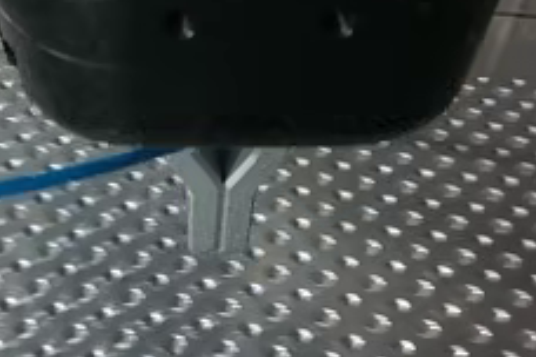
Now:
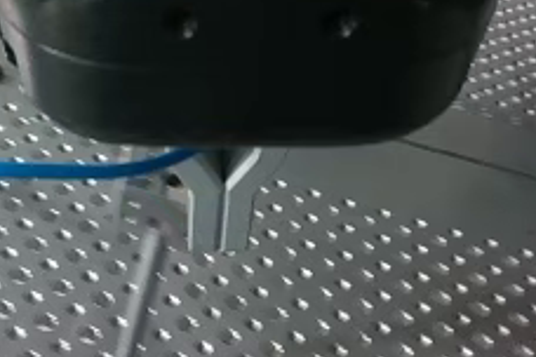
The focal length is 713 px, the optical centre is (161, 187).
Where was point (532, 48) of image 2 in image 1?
out of view
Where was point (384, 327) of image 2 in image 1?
out of view
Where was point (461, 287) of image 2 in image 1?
out of view
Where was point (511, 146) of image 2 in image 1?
out of view
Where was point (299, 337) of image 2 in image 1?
out of view
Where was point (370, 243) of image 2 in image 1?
out of view
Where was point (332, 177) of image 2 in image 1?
out of view
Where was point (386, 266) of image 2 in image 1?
out of view
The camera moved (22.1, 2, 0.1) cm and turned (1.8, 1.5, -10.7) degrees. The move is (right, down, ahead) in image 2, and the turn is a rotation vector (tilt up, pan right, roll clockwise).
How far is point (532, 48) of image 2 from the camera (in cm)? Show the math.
Same point in image 1: out of view, so can't triangulate
Estimated depth ≈ 55.5 cm
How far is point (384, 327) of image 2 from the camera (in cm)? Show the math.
Same point in image 1: out of view, so can't triangulate
Estimated depth ≈ 34.2 cm
